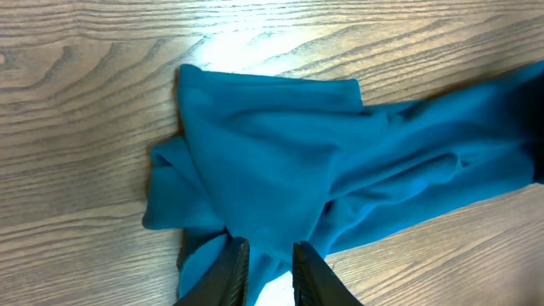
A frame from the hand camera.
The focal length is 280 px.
Is the gripper's aim off the blue cloth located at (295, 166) by no more than 2 centimeters?
A. Yes
B. No
Answer:
B
would 9 centimeters of forward travel leave the gripper short of the blue cloth
A. No
B. Yes
Answer:
B
